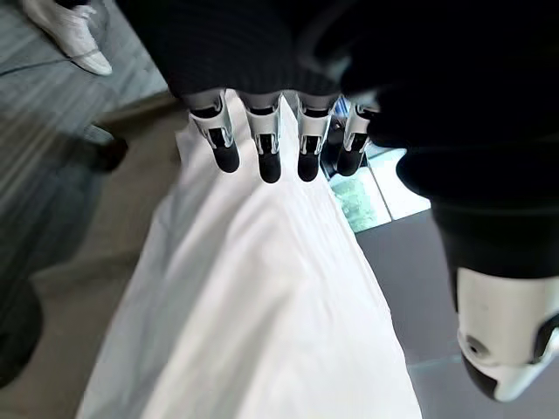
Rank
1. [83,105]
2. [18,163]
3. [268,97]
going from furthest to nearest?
[83,105] > [18,163] > [268,97]

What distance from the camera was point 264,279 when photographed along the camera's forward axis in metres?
0.24

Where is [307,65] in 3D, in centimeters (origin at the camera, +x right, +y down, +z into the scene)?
(0.5, -3.7, 6.4)

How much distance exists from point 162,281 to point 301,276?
12.6cm

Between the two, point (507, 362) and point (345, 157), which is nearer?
point (507, 362)

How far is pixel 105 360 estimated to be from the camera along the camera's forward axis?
21.0 cm

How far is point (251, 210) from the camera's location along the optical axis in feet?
0.94

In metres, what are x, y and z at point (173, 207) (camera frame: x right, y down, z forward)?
(-0.134, -0.021, 0.328)

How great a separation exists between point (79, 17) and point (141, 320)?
957 millimetres

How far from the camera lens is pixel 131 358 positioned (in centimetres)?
20.0

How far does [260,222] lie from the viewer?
28.2cm

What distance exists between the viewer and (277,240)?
0.915 feet

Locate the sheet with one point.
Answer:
[254, 305]

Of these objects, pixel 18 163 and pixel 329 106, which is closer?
pixel 329 106

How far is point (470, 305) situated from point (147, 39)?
3.97 inches

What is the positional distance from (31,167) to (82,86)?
0.32m

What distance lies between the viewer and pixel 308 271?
27.6cm

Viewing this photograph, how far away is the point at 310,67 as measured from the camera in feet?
0.21
